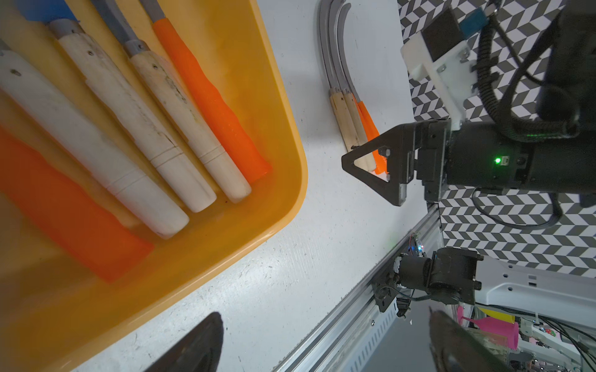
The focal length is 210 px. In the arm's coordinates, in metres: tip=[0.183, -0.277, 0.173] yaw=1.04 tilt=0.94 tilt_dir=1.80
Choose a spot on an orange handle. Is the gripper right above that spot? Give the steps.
Orange handle: pixel (222, 120)
Where the gripper would land: (200, 265)
Offset right in the image: about 0.000 m
Offset up in the image: about 0.124 m
Image right, in the arm's axes = (cos(yaw), sin(yaw)) = (cos(1.04), sin(1.04)) = (0.506, 0.862)
Image up, in the arm's axes = (-sin(yaw), cos(yaw)) = (-0.862, 0.506)
Move = offset right * image right + offset up * image up = 0.000 * (0.506, 0.862) + 0.124 * (-0.862, 0.506) = (-0.107, 0.063) m
Goal = tip + move = (0.183, -0.277) + (-0.107, 0.063) = (0.076, -0.214) m
Distance to move = sqrt((-0.107)^2 + 0.063^2) = 0.124 m
Lined up (within 0.02 m)? 0.124 >= 0.02, so no
